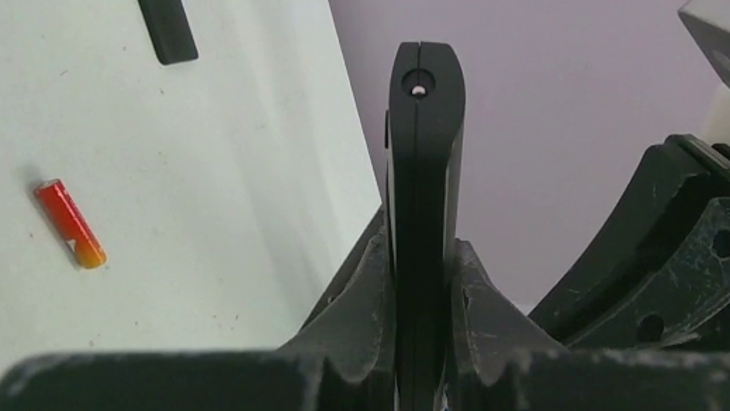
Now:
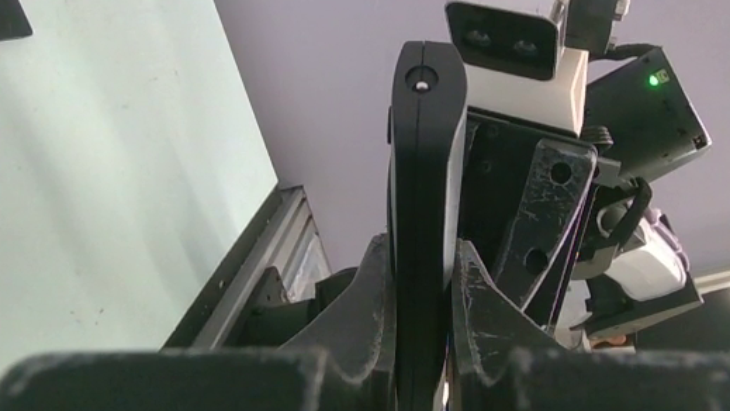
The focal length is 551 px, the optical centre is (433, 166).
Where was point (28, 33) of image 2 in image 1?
[195, 56]
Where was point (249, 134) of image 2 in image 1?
[359, 155]
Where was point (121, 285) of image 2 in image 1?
[252, 294]
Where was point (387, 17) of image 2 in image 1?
[497, 47]
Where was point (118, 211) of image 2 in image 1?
[253, 224]
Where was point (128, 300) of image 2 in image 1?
[257, 309]
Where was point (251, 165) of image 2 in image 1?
[359, 185]
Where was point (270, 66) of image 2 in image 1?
[380, 91]
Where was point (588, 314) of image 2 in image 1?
hidden
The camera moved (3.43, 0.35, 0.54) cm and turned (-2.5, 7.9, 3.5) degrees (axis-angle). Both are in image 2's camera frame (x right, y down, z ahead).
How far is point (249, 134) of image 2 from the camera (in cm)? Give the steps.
Same point in image 1: (359, 155)
Lens distortion: small
Corrected for the turn = (359, 155) rotated by (2.5, -7.9, -3.5) degrees = (278, 137)
Disparity in x = 278 − 249 = 29 px
Pixels from centre = 278 − 433 = -155 px
Depth = (focal length × move right − pixels from centre × move ahead) ÷ disparity = (551 × 3.43 − (-155) × 0.54) ÷ 29 = (1889.93 − (-83.7)) ÷ 29 = 1973.63 ÷ 29 = 68.1 cm
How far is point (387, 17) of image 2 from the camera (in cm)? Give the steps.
Same point in image 1: (497, 47)
Lens distortion: small
Corrected for the turn = (497, 47) rotated by (2.5, -7.9, -3.5) degrees = (413, 21)
Disparity in x = 413 − 387 = 26 px
Pixels from centre = 413 − 433 = -20 px
Depth = (focal length × move right − pixels from centre × move ahead) ÷ disparity = (551 × 3.43 − (-20) × 0.54) ÷ 26 = (1889.93 − (-10.8)) ÷ 26 = 1900.73 ÷ 26 = 73.1 cm
